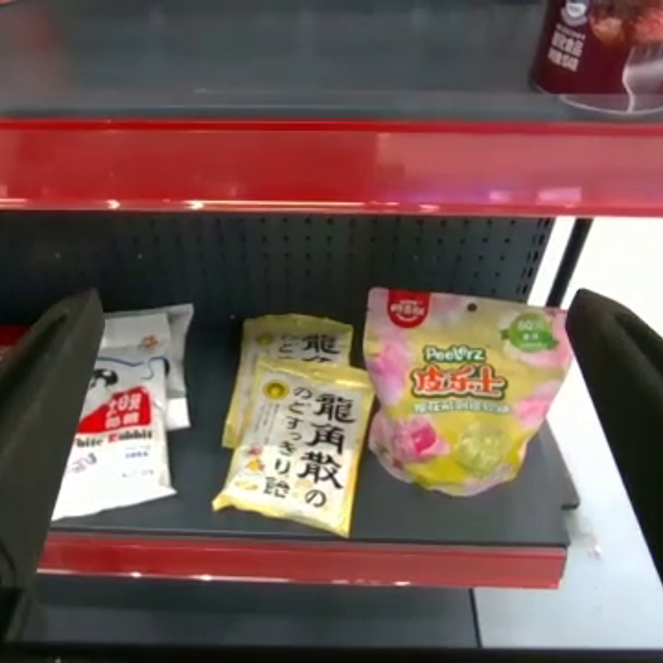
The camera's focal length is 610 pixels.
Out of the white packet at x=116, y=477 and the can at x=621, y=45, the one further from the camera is the white packet.
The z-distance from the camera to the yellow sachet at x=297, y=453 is 61cm.
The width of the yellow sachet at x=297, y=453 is 12cm.
